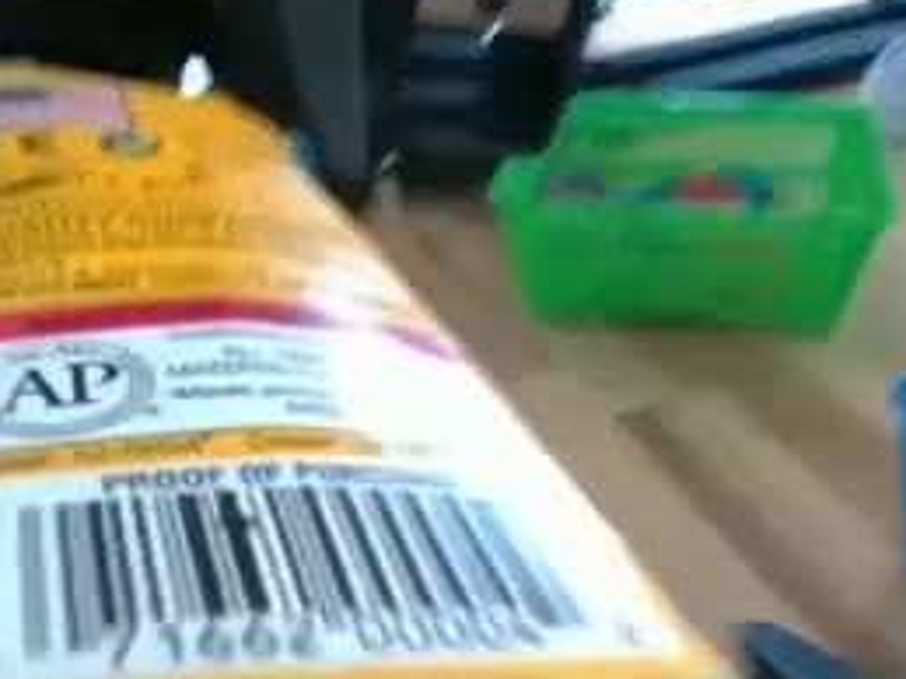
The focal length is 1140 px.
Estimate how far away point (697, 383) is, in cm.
43.5
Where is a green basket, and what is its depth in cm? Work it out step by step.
Location: (617, 260)
Opposite edges: (490, 197), (888, 222)
Span in pixels = sqrt((888 - 490)^2 + (222 - 197)^2) = 399 px
Actual span ≈ 14.9 cm
Distance = focal length * actual span / span in pixels = 1140 * 14.9 / 399 = 42.6 cm
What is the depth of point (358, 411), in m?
0.064
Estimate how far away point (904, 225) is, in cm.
52.2
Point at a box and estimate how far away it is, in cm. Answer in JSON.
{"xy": [292, 628], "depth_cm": 4.9}
